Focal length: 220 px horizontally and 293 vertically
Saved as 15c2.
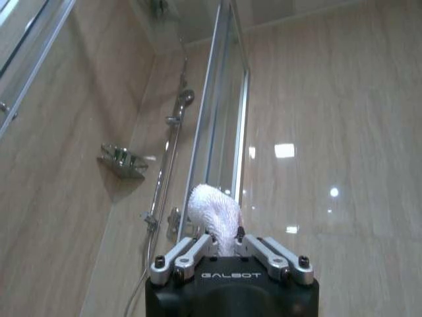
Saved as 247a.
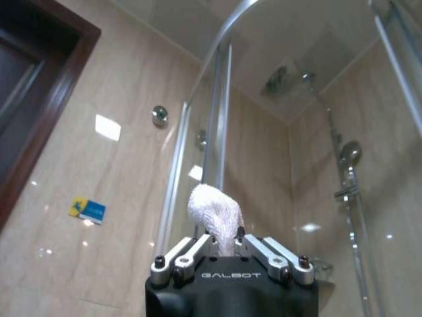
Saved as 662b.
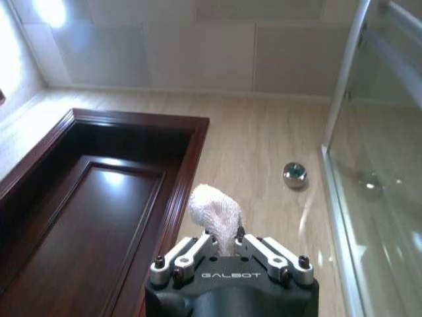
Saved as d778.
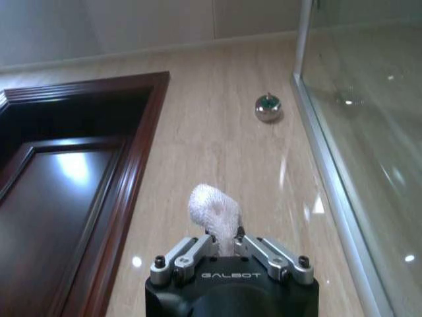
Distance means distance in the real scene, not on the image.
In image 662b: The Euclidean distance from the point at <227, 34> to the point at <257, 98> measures 30.1 centimeters.
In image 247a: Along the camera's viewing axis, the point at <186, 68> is 138.7 centimeters out.
